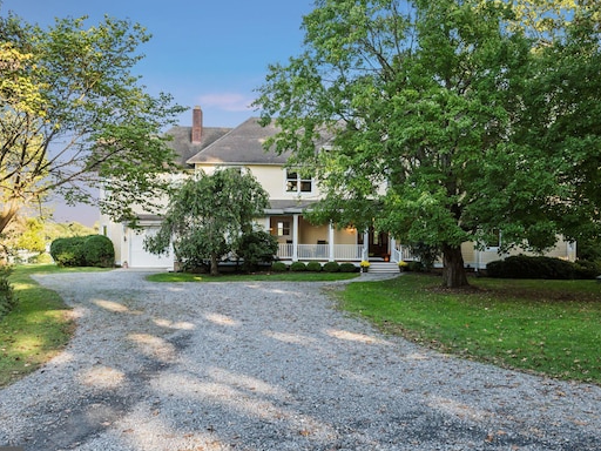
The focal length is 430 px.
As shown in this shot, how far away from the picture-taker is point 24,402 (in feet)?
18.0

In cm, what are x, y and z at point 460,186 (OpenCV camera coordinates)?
(509, -125, 1330)

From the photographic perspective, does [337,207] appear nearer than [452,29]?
No

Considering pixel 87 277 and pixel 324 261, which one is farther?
pixel 324 261

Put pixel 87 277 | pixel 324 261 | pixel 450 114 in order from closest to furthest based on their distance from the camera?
1. pixel 450 114
2. pixel 87 277
3. pixel 324 261

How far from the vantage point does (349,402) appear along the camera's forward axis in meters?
5.22

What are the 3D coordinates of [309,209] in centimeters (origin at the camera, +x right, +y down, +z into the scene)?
(37, -66, 1751)

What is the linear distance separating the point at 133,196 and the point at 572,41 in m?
13.7

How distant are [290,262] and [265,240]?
6.63 feet

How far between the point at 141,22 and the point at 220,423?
11.5 m

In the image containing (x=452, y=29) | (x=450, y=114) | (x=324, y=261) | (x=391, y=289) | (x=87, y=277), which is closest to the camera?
(x=450, y=114)

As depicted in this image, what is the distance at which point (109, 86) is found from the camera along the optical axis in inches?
481

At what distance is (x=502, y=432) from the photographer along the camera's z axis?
430cm

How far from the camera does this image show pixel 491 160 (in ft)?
34.8

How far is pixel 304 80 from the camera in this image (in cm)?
1341

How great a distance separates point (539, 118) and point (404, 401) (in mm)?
10152

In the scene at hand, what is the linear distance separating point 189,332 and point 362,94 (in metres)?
7.92

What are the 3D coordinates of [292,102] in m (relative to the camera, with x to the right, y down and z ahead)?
(-0.25, -4.25, 14.72)

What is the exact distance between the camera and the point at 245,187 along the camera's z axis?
19.4 metres

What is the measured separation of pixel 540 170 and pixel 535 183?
1.20 ft

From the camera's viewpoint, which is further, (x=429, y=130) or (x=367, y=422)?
(x=429, y=130)

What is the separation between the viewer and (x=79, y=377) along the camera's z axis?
6.41 metres

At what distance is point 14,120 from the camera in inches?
440
